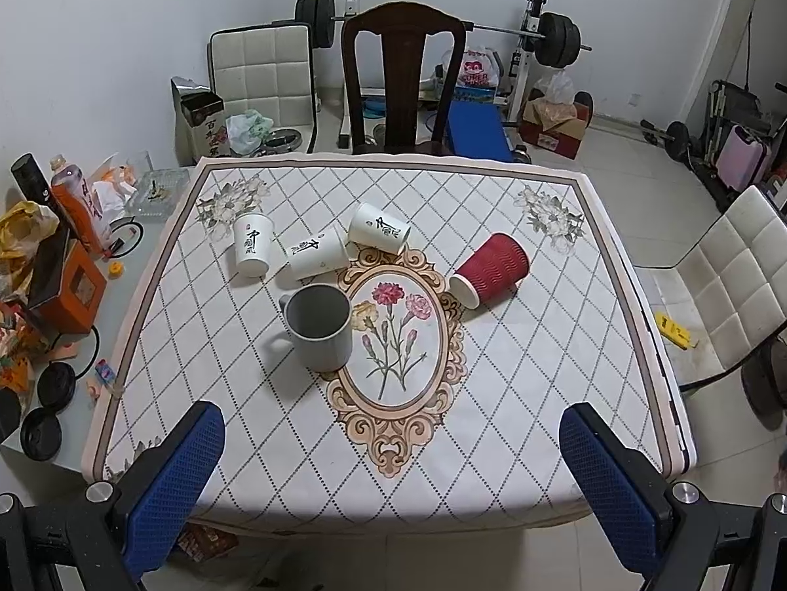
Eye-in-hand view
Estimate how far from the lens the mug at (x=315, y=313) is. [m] 0.528
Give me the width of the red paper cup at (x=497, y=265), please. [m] 0.076
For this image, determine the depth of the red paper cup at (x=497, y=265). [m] 0.594
